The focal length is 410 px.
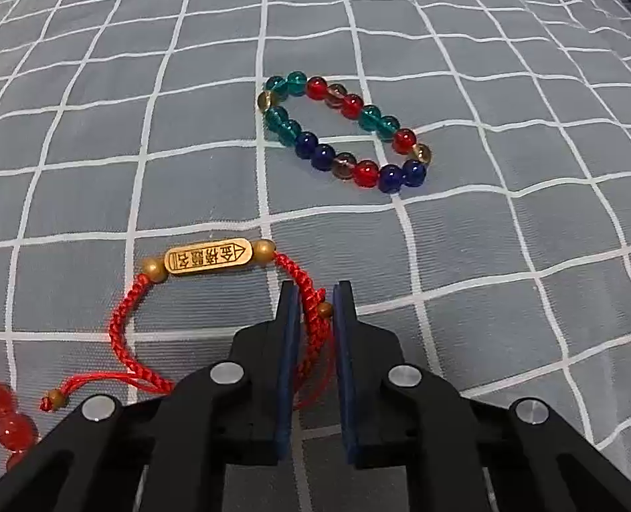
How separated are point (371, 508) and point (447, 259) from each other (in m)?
0.087

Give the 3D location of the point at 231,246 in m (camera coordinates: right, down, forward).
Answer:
(-0.026, -0.003, 0.129)

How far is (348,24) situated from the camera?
0.649 feet

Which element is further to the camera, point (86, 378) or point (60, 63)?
point (60, 63)

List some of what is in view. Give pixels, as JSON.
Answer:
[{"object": "red cord bracelet", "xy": [209, 293]}]

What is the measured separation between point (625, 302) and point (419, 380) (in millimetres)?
118

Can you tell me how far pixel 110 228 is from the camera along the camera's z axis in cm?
13.6

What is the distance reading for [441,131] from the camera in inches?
6.48

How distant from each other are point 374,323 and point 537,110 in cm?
13.6

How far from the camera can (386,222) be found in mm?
144

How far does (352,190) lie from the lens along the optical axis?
0.492ft

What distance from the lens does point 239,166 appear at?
152 millimetres

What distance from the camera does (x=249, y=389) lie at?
0.250 ft

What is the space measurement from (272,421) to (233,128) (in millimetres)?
124

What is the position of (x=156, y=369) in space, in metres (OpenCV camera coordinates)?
(-0.048, 0.036, 0.117)

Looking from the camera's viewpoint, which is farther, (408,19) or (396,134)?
(408,19)

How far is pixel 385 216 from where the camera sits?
14.6 centimetres
